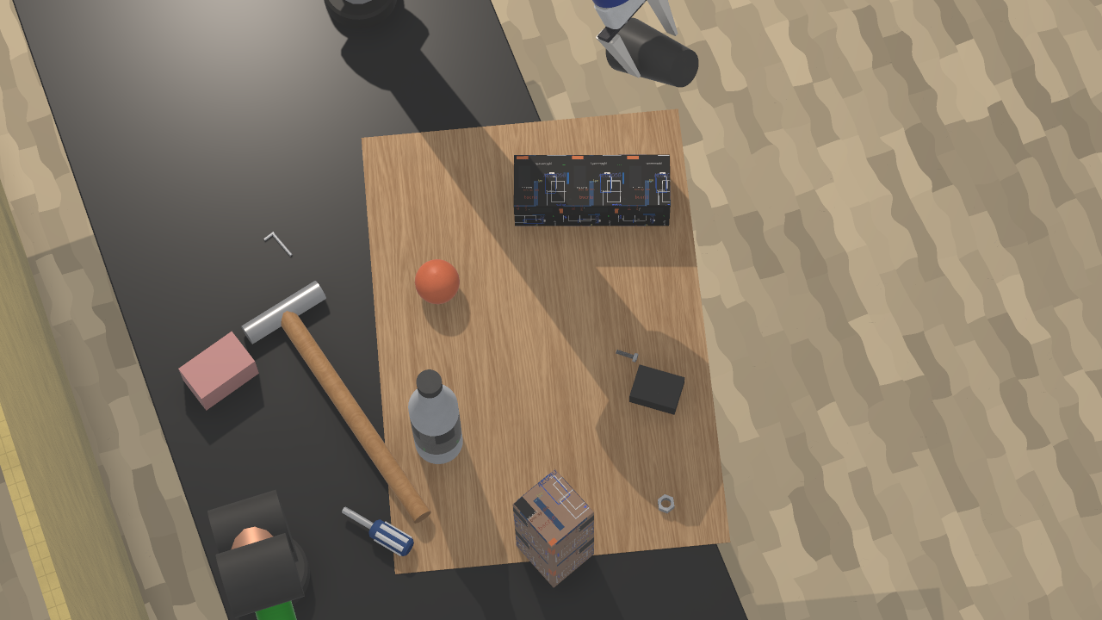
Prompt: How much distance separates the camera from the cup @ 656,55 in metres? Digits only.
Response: 3.37

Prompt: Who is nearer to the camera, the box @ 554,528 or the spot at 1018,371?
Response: box @ 554,528

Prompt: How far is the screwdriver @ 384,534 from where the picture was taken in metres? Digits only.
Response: 3.43

